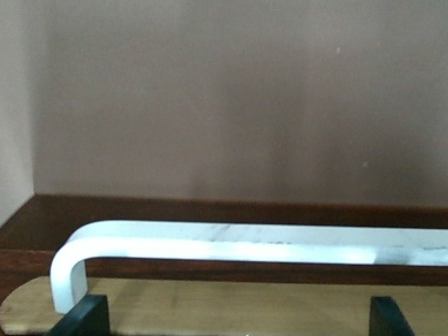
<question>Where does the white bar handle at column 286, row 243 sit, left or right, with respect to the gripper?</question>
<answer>right</answer>
